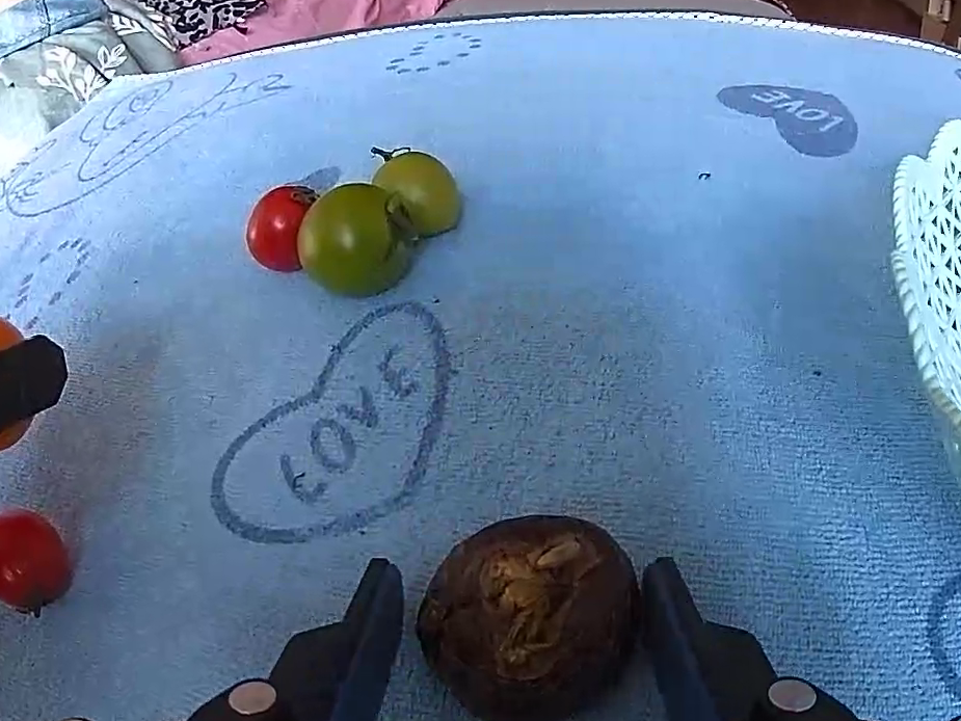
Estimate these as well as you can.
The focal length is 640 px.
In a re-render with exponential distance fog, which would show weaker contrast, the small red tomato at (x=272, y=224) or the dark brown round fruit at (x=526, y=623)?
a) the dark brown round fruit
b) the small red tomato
b
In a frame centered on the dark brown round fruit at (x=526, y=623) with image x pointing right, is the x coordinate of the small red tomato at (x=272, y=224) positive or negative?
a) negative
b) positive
a
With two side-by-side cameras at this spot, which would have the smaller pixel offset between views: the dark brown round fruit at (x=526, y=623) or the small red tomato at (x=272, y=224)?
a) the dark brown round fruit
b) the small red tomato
b
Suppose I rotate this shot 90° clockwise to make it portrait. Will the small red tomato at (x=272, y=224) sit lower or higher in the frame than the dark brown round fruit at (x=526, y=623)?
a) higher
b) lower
a
